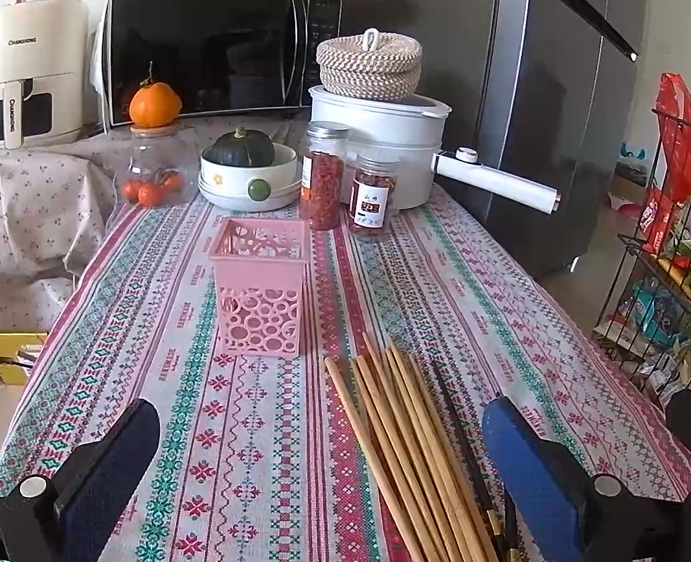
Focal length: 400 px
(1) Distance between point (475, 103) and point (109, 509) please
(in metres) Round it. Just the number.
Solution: 0.81
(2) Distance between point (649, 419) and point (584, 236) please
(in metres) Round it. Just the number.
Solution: 1.12
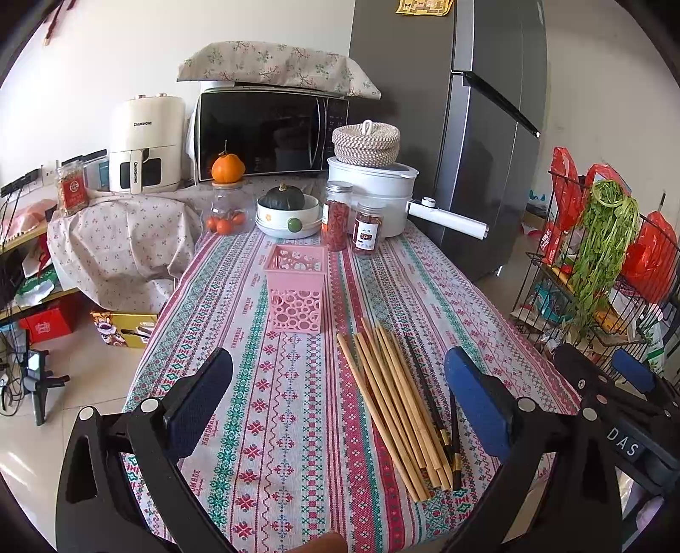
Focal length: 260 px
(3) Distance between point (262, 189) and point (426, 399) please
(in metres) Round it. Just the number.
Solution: 0.68
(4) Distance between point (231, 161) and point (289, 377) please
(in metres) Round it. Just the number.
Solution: 0.48
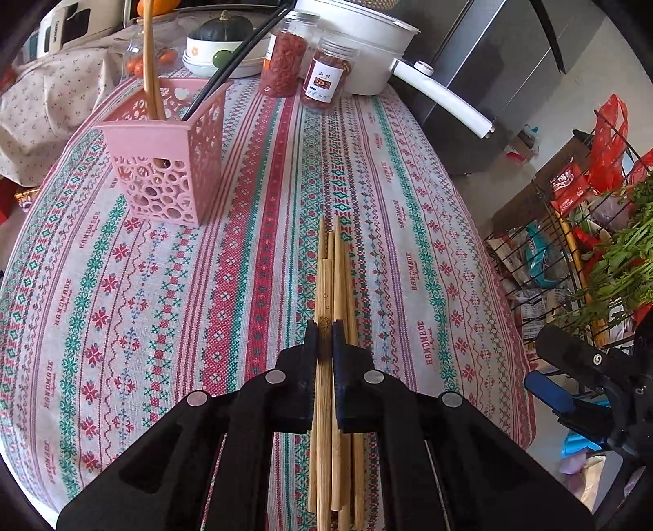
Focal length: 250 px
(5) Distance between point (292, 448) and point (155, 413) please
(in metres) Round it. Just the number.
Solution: 0.09
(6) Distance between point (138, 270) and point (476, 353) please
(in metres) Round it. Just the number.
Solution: 0.31
